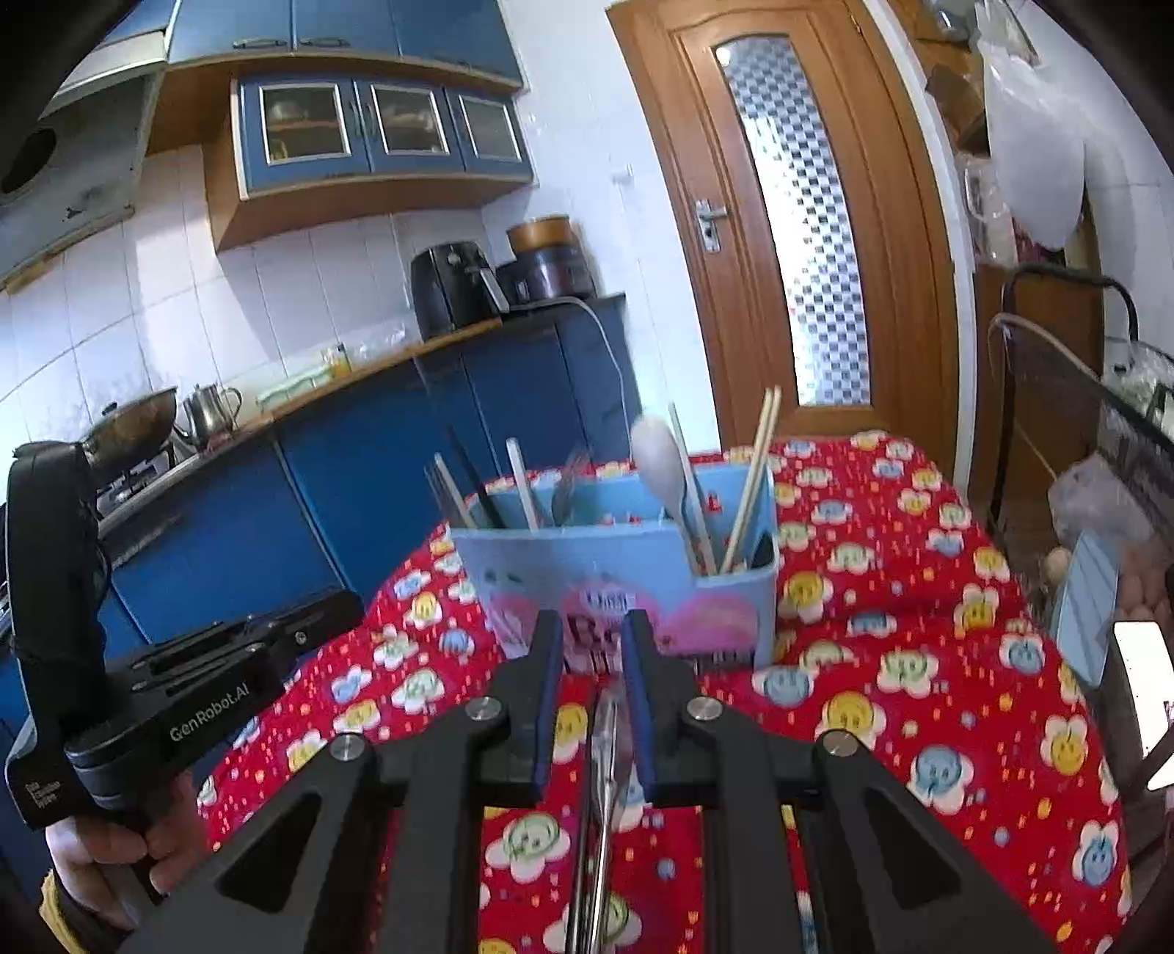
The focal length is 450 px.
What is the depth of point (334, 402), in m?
0.695
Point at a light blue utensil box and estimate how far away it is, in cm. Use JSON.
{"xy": [593, 571], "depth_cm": 23.6}
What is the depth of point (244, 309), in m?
0.867
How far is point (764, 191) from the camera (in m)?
1.032
